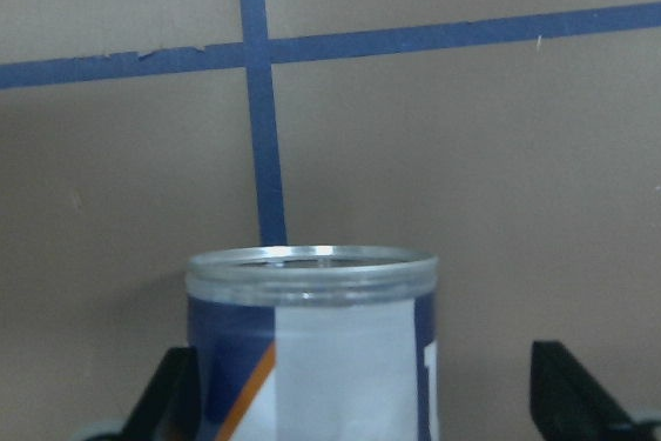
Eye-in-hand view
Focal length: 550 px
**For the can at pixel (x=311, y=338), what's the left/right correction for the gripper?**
Left: 0.014 m

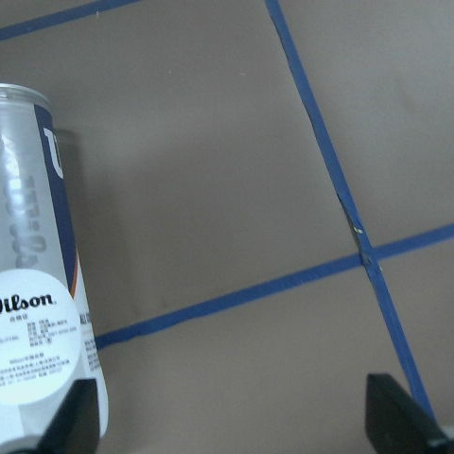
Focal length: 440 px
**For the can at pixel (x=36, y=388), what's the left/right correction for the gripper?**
Left: 0.094 m

